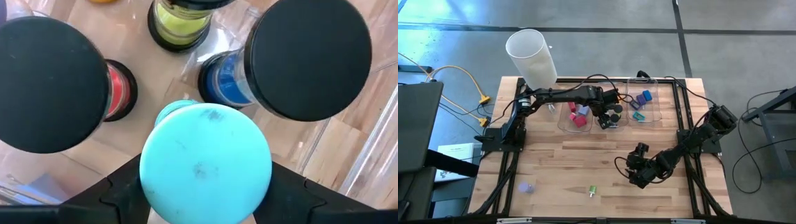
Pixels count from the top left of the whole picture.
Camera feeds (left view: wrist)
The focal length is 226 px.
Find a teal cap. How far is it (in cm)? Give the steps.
Position in the image: (206, 166)
Edge pixels: (147, 140), (264, 195)
Apparent size = √((264 - 147)² + (195 - 140)²) = 129 px
True size ≈ 4.5 cm
Depth = focal length · true size / apparent size = 226 · 4.5 / 129 = 7.9 cm
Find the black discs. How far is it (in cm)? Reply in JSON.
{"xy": [37, 83], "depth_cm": 7.6}
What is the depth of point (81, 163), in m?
0.18
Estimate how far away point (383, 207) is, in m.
0.20
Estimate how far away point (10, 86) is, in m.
0.08
